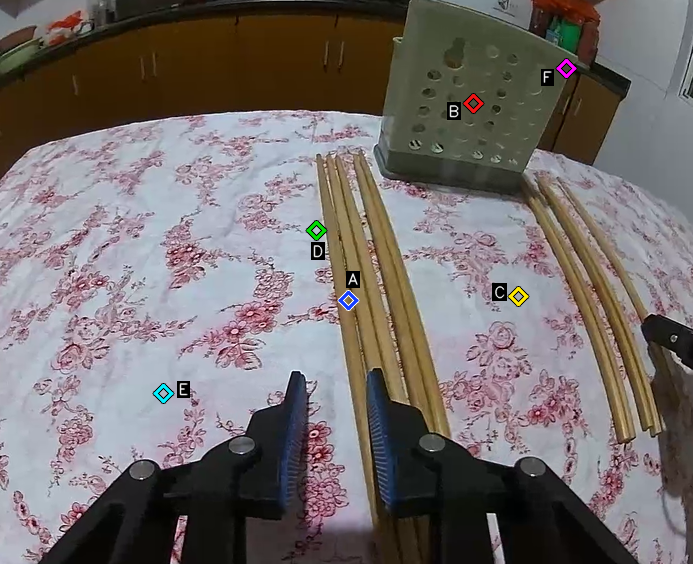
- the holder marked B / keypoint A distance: 17.1 cm.
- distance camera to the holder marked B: 20.5 cm.
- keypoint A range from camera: 16.6 cm.
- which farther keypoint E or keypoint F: Keypoint F.
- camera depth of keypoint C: 18.3 cm.
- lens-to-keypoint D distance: 20.0 cm.
